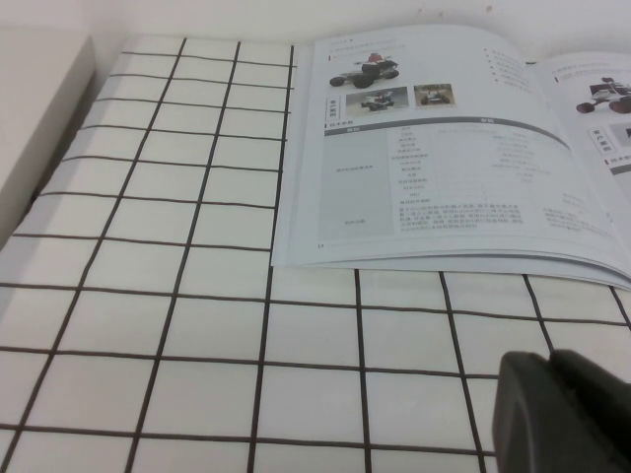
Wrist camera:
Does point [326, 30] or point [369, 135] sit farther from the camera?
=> point [326, 30]
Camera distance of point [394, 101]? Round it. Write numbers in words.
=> forty-four centimetres
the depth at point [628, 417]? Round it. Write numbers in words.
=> nine centimetres
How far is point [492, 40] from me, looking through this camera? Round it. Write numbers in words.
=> fifty-one centimetres
